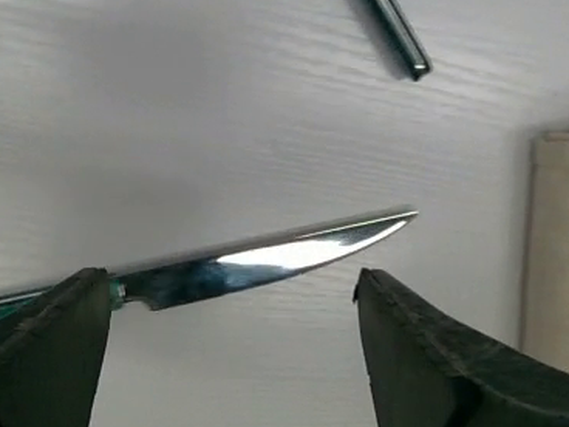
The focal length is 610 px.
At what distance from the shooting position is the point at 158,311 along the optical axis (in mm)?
233

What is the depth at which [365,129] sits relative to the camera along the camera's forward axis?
0.235m

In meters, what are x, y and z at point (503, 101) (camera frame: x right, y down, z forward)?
(0.088, -0.045, 0.247)

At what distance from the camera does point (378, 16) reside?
219 millimetres

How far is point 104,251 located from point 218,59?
0.081 m

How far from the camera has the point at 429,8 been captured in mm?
229

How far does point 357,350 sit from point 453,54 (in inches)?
5.01

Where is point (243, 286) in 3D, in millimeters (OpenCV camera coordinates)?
(-16, 29, 238)

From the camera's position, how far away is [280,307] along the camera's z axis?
24.6 cm

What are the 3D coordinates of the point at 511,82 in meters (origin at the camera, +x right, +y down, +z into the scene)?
(0.091, -0.052, 0.246)

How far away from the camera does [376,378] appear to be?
0.131 metres

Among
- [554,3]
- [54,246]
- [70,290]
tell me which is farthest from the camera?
[554,3]

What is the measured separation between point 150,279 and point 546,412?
0.182 meters

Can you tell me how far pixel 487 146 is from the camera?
0.824 ft

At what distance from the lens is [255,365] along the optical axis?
0.250 m

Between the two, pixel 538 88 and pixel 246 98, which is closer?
pixel 246 98

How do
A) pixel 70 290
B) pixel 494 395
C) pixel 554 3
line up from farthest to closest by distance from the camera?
pixel 554 3 → pixel 70 290 → pixel 494 395

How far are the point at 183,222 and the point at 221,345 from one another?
0.055 meters

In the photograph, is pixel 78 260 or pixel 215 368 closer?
pixel 78 260

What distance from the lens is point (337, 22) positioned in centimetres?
22.1

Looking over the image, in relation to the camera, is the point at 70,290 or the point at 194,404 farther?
the point at 194,404

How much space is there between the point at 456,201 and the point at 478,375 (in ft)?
0.591

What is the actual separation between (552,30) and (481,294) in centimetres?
11.4
